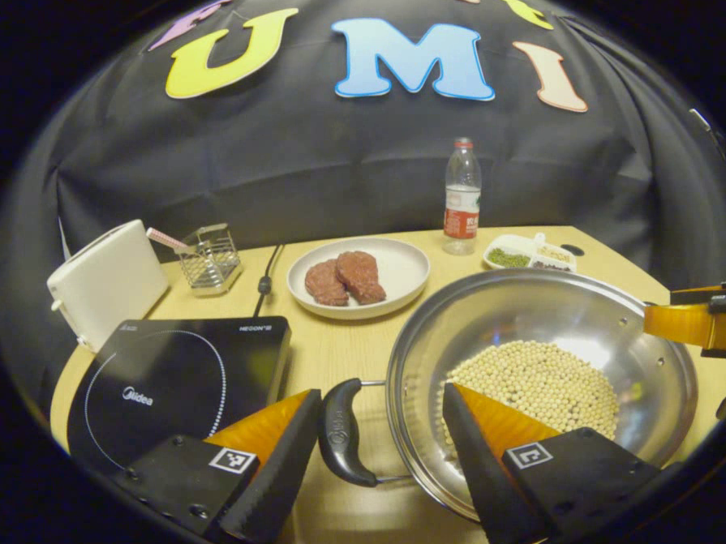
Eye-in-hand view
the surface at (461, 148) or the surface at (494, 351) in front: surface at (494, 351)
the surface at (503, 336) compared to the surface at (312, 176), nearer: surface at (503, 336)
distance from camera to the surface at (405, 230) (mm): 588
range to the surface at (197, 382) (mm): 172
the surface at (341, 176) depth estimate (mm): 522
